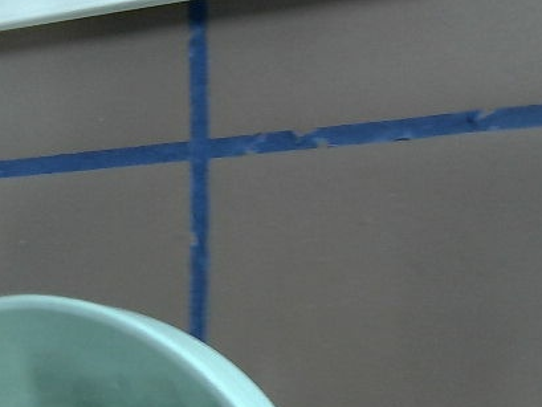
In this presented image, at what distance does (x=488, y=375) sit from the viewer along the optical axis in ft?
0.85

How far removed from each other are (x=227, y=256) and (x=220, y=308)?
0.03m

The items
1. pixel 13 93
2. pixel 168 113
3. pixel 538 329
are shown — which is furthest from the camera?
pixel 13 93

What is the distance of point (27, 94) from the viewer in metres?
0.34

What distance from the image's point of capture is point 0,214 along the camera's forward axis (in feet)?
1.08

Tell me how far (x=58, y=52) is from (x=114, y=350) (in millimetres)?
215

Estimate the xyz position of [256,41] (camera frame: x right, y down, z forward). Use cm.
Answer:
(-0.7, -8.0, 30.9)

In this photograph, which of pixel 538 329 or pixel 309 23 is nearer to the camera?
pixel 538 329

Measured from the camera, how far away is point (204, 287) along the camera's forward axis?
0.30 metres

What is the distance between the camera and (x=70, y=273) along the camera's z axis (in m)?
0.32

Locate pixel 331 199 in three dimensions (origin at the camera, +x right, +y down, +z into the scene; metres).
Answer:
(0.029, -0.002, 0.287)

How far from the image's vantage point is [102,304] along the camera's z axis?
30.8cm

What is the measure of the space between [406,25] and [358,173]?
0.07 meters

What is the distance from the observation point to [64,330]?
6.90 inches

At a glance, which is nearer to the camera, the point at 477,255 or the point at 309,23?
the point at 477,255

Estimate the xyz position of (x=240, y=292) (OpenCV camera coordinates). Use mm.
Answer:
(-15, 42, 291)

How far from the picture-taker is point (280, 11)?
308 millimetres

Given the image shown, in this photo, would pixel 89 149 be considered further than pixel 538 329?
Yes

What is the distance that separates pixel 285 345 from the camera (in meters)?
0.28

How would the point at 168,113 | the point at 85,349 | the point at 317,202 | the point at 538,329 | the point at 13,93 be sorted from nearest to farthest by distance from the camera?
1. the point at 85,349
2. the point at 538,329
3. the point at 317,202
4. the point at 168,113
5. the point at 13,93

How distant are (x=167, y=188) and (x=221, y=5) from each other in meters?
0.10

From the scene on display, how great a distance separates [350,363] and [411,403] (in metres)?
0.03

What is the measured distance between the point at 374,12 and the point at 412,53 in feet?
0.09
